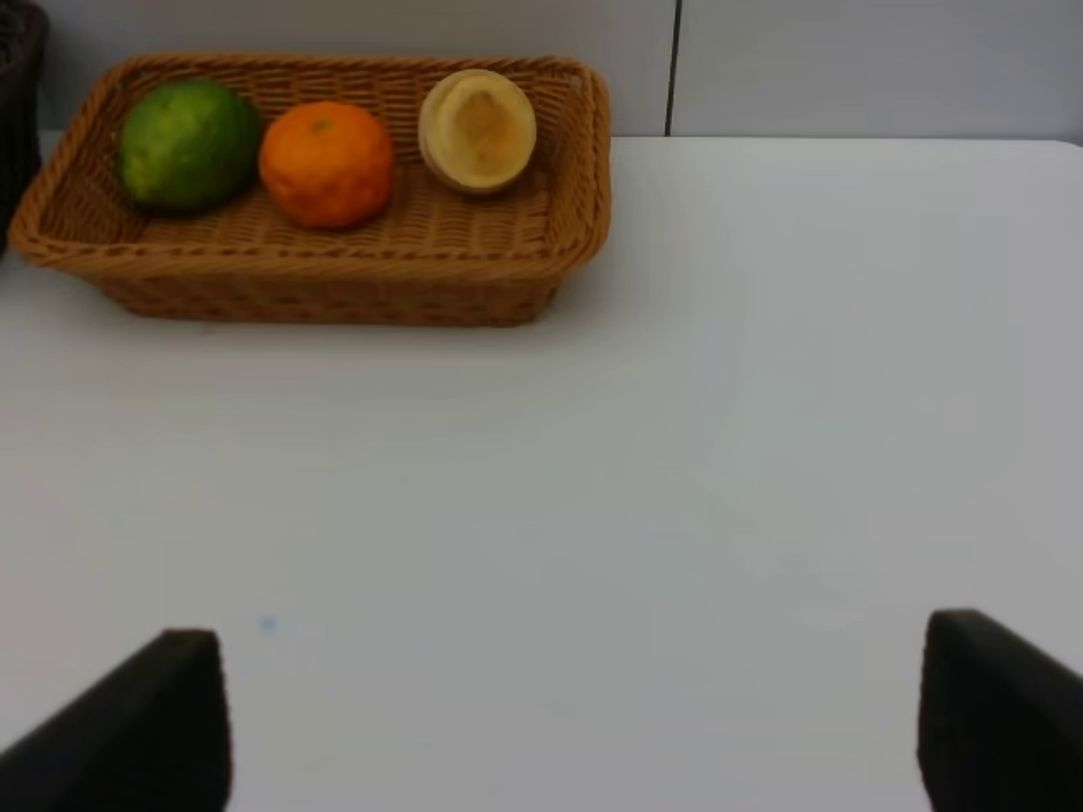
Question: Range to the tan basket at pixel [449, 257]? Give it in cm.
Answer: 54.4

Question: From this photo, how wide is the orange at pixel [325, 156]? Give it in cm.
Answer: 7.8

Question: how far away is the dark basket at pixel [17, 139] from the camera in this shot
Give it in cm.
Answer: 61.0

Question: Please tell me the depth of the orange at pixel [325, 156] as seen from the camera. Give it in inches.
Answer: 23.9

